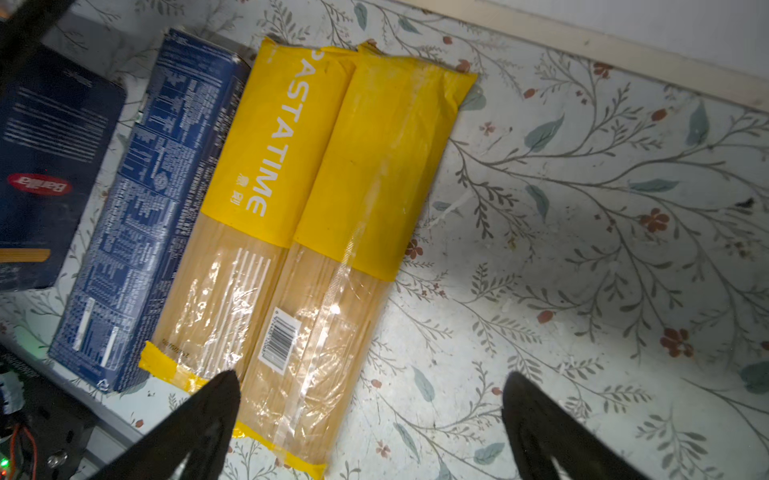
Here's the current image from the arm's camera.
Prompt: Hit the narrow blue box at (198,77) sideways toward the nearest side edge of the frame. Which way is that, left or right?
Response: Left

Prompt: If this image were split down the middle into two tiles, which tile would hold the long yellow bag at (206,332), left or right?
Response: Left

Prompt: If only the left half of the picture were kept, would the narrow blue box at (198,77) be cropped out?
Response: No

